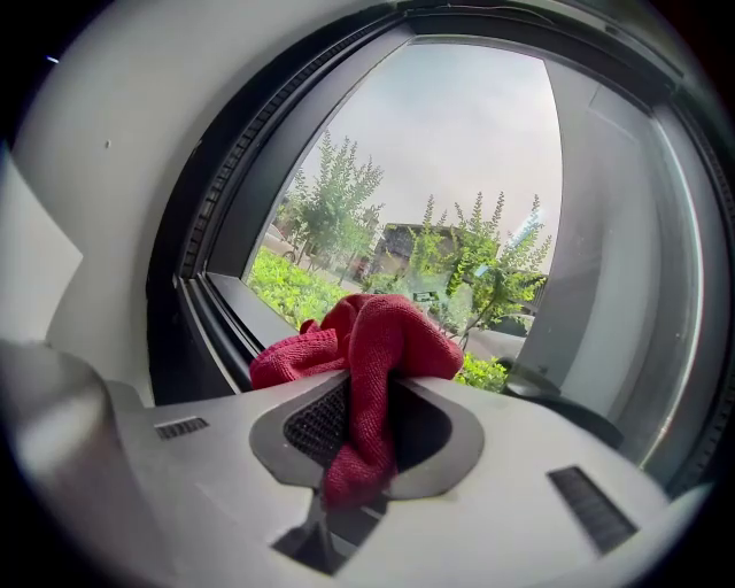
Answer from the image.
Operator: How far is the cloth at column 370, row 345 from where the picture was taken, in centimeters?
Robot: Roughly 9.2 centimeters.
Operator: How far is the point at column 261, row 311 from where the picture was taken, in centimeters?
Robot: Roughly 16.3 centimeters.
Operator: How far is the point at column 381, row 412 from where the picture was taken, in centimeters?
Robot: Roughly 8.1 centimeters.
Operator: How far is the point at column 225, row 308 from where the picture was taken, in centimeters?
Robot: Roughly 14.0 centimeters.
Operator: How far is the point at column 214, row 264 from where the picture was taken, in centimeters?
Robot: Roughly 17.9 centimeters.
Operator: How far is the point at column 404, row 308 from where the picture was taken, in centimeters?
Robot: Roughly 9.8 centimeters.
